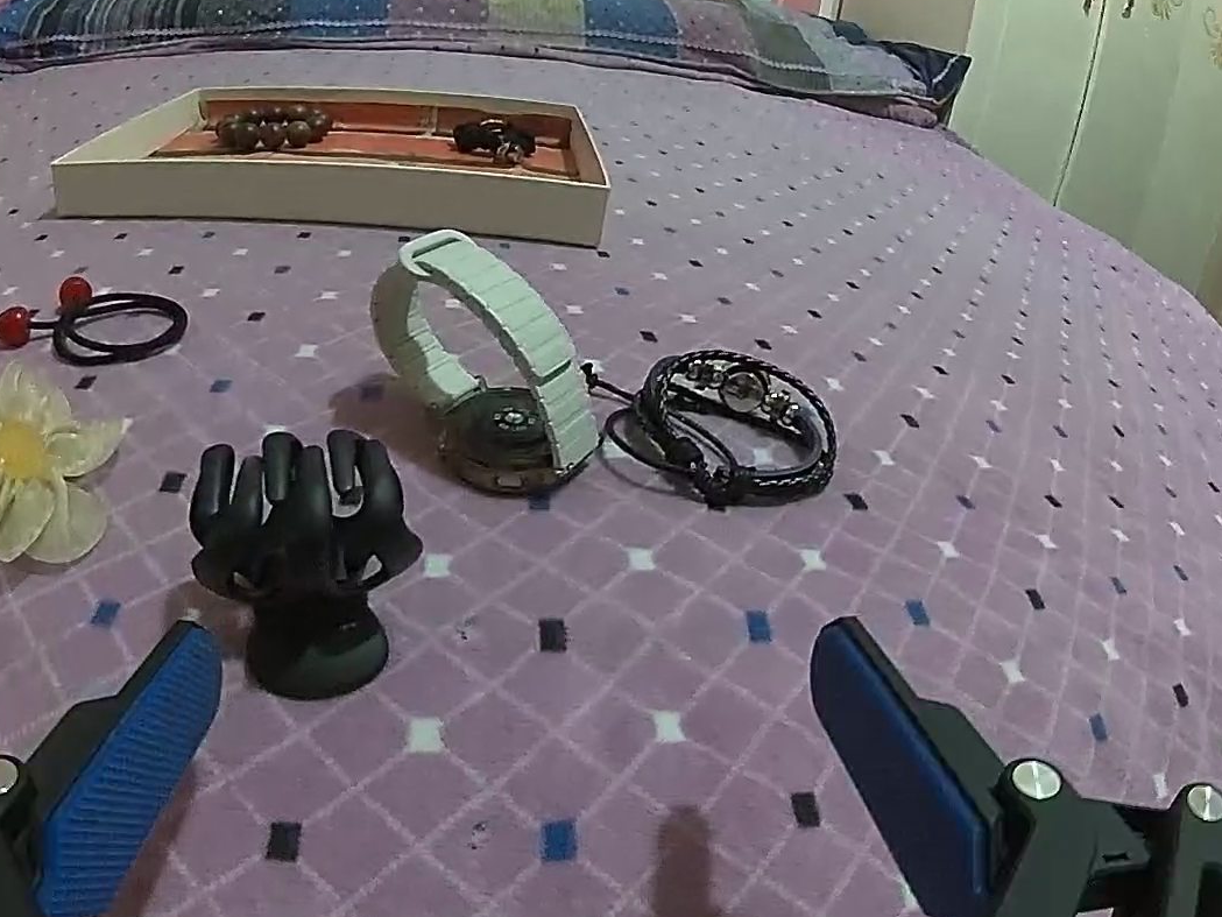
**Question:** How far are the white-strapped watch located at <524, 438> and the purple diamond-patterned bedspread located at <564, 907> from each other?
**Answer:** 13.3 centimeters.

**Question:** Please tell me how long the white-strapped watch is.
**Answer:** 8.3 centimeters.

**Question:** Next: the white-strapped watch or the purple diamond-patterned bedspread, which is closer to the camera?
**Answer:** The purple diamond-patterned bedspread.

